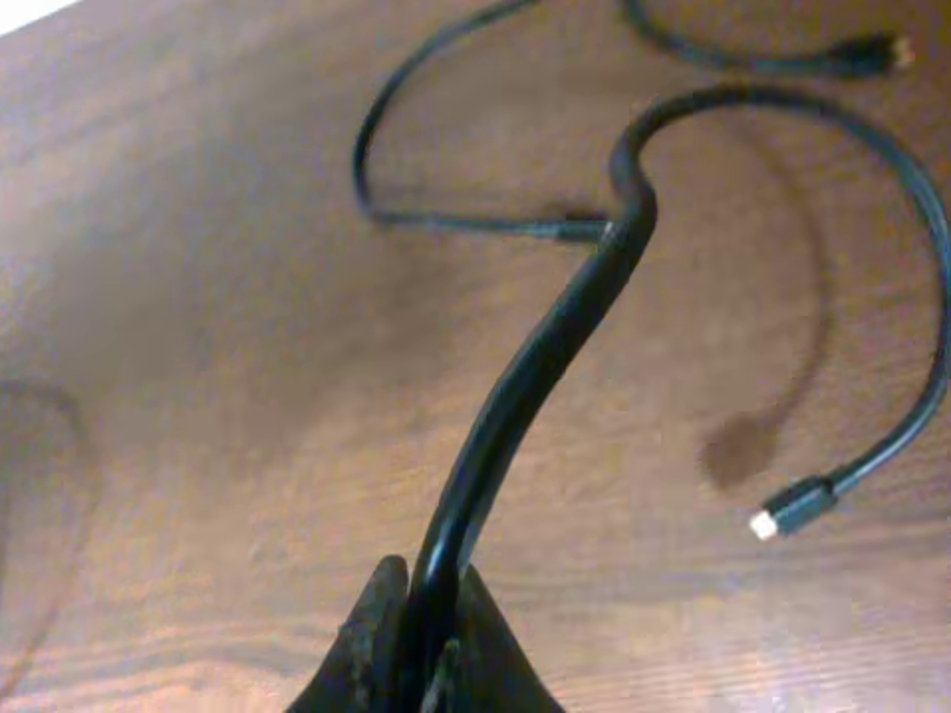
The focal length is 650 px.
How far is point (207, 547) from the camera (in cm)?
29.3
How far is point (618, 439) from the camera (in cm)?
25.7
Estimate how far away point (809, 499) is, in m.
0.23
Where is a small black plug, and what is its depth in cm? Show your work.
Pixel: (793, 507)
Endpoints: (754, 533), (832, 484)
Span in pixels = sqrt((832 - 754)^2 + (533 - 484)^2) = 92 px
Physical span: about 3.2 cm
Distance from the camera = focal length * physical span / span in pixels = 650 * 3.2 / 92 = 22.6 cm
